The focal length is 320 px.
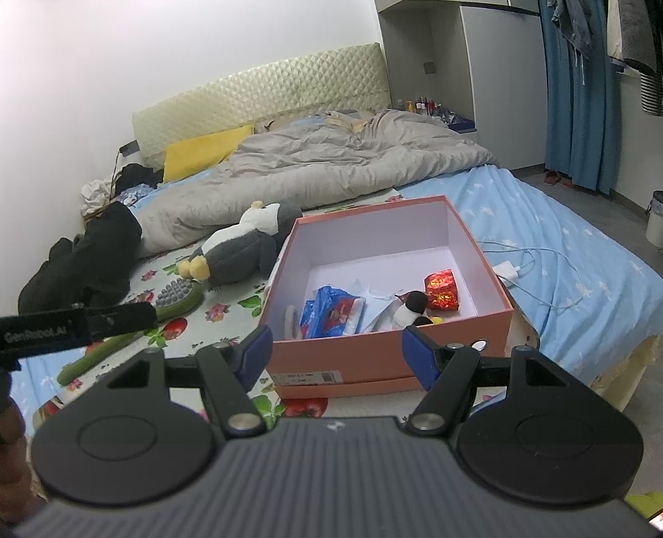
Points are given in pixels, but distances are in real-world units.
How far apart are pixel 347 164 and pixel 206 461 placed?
1.05m

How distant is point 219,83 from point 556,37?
94.13 inches

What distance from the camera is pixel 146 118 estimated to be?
5.731 ft

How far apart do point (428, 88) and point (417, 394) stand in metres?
2.25

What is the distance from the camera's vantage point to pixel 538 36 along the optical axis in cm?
136.1

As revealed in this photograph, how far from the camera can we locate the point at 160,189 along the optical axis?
1.65m

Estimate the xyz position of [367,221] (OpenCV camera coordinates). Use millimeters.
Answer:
(71, -93, 613)

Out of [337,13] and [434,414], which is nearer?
[434,414]

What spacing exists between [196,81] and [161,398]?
2321mm

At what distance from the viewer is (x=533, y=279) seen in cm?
47.3

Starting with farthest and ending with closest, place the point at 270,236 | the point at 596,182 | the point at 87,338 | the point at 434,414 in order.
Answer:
the point at 596,182 → the point at 270,236 → the point at 87,338 → the point at 434,414

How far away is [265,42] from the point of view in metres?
1.69

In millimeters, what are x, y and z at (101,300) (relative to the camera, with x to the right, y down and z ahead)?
(-623, 91, 679)

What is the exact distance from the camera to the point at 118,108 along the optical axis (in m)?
1.69

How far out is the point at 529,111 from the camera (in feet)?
5.59

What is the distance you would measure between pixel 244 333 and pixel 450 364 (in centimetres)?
51.1

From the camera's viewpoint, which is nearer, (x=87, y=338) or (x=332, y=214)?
(x=87, y=338)

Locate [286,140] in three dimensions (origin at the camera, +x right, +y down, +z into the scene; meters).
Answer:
(-0.191, -0.543, 1.235)

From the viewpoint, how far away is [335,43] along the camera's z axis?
5.778 feet

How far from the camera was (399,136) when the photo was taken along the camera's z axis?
116.5 cm

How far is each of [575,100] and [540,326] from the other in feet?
7.01

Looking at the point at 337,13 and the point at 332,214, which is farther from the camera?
the point at 337,13

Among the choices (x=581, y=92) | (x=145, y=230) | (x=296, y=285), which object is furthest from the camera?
(x=581, y=92)
